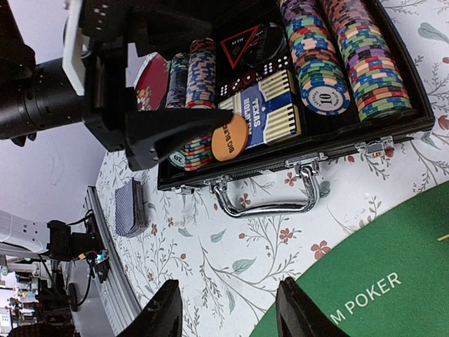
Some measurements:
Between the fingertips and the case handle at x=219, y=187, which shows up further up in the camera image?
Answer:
The case handle at x=219, y=187
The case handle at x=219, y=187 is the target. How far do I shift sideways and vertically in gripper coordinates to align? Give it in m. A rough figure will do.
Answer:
Left: 0.01 m, down: 0.03 m
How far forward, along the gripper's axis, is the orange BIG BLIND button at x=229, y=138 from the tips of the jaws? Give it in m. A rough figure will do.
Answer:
0.16 m
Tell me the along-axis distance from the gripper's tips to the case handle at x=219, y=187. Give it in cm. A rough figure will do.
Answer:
14 cm
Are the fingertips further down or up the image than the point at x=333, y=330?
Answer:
Up
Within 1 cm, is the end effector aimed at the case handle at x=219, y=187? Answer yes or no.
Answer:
No
